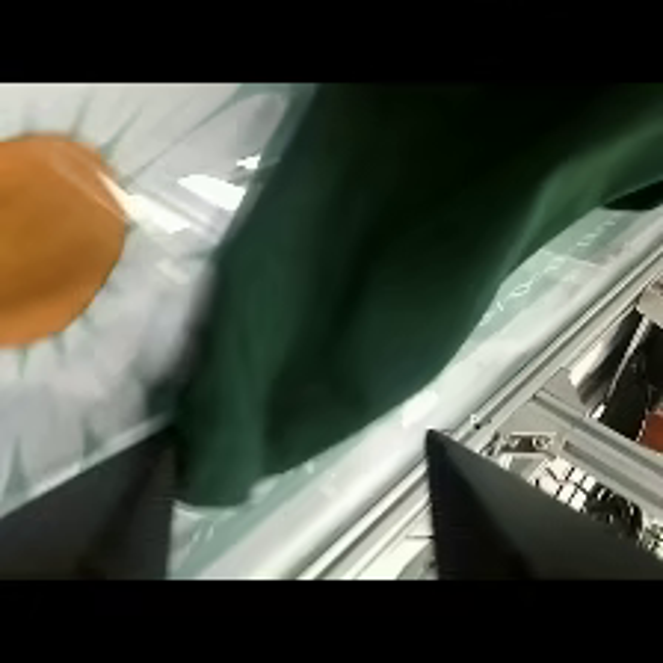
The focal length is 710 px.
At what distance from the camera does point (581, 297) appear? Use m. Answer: Close to 0.364 m.
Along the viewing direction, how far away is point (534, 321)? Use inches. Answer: Roughly 12.9 in.
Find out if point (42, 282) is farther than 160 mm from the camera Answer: no
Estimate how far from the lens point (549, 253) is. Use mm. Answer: It's 296 mm away.
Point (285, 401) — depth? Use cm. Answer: About 19.3 cm from the camera.
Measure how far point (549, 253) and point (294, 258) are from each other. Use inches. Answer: That's roughly 6.5 in.
